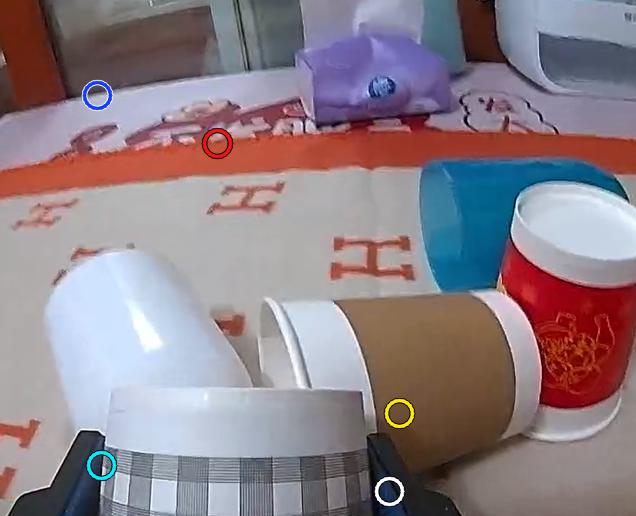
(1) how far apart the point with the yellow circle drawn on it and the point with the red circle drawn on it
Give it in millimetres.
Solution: Roughly 386 millimetres.
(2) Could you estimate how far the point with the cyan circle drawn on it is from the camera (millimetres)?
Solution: Looks like 93 millimetres.
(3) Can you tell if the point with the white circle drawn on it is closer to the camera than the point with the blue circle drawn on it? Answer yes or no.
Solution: Yes.
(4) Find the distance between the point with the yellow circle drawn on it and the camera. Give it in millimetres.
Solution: The camera is 141 millimetres from the point with the yellow circle drawn on it.
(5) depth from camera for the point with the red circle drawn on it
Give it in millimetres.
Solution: The camera is 478 millimetres from the point with the red circle drawn on it.
